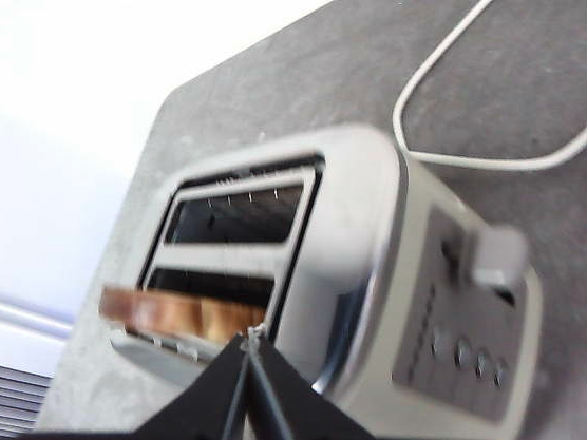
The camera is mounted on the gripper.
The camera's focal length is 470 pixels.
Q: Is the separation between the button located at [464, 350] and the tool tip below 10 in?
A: Yes
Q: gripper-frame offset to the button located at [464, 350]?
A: Right: 10.0 cm, down: 5.6 cm and forward: 8.3 cm
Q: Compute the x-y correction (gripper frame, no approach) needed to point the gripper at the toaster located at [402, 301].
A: Right: 6.2 cm and down: 2.1 cm
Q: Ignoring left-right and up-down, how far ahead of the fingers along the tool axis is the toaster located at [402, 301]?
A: 6.7 cm
